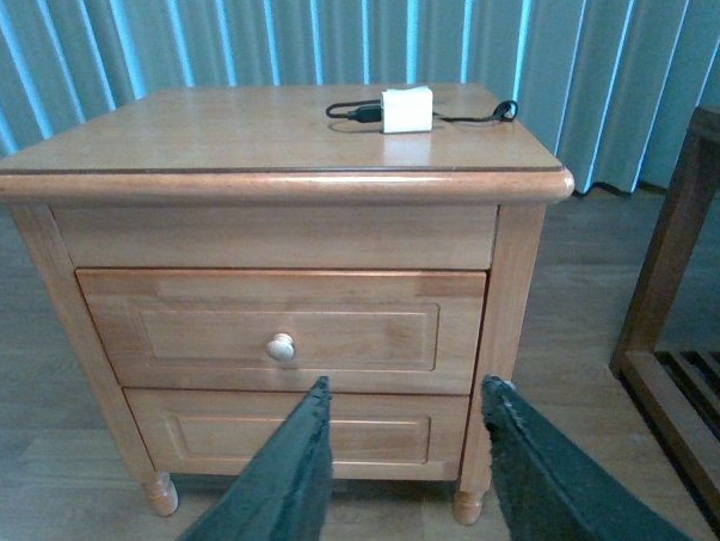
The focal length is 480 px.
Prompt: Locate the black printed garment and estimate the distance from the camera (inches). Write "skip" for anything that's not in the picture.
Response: skip

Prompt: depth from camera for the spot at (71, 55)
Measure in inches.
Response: 54 inches

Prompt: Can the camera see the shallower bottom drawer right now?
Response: yep

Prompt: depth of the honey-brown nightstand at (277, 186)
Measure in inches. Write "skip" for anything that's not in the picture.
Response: 14 inches

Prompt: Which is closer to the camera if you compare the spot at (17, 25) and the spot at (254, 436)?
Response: the spot at (254, 436)

